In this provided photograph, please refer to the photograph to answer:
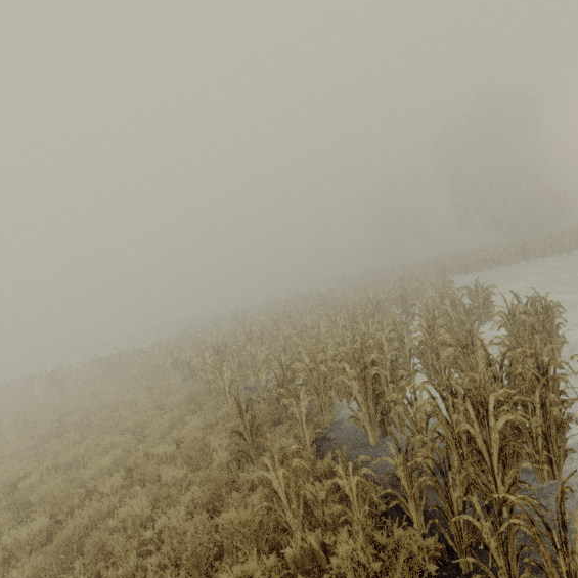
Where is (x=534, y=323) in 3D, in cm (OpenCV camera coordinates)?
(641, 91, 855)

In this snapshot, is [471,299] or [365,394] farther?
[471,299]

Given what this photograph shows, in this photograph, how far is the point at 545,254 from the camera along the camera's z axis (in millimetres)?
25661

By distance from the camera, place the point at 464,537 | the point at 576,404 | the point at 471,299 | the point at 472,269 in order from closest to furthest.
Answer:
1. the point at 464,537
2. the point at 576,404
3. the point at 471,299
4. the point at 472,269

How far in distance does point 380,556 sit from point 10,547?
654 cm

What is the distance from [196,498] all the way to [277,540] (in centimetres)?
206

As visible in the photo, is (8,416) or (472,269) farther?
(472,269)

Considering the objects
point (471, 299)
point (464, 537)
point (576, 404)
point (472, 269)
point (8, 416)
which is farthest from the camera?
point (472, 269)

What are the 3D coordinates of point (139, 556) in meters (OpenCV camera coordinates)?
(-2.37, 4.23, 5.31)

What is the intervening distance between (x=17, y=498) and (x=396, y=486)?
778cm

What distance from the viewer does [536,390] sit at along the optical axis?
462 centimetres

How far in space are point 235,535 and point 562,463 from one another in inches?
180

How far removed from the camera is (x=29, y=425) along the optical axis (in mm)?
13700

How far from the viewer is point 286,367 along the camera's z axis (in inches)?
380

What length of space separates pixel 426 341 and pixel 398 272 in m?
26.6

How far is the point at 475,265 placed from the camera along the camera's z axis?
27.6m

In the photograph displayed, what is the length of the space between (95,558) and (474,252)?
31881 mm

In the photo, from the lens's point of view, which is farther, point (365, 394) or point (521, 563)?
point (365, 394)

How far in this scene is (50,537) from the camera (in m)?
6.50

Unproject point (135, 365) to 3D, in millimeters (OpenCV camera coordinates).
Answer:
(-8700, 4348, 18706)

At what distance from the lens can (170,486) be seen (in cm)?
694
